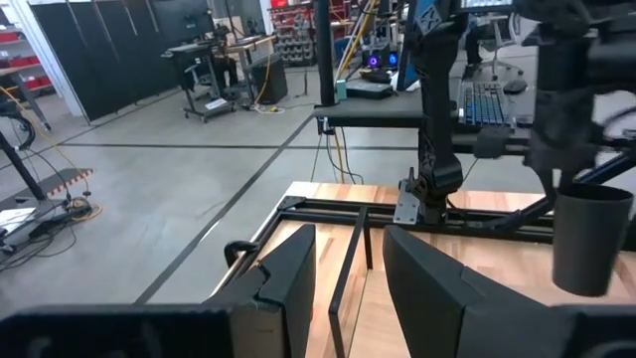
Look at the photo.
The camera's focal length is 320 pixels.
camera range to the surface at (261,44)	4.7m
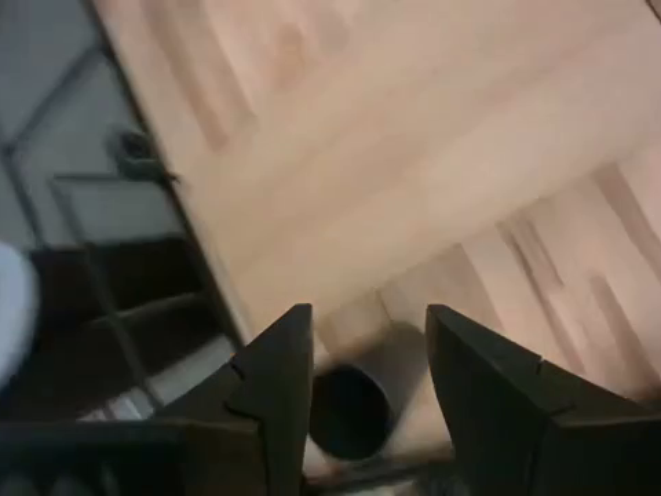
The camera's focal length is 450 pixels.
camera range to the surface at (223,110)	0.5m
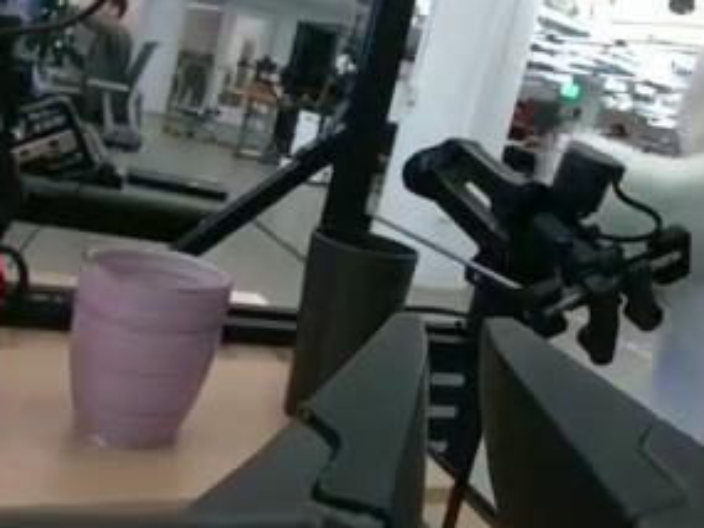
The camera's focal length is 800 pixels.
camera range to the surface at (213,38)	4.9m
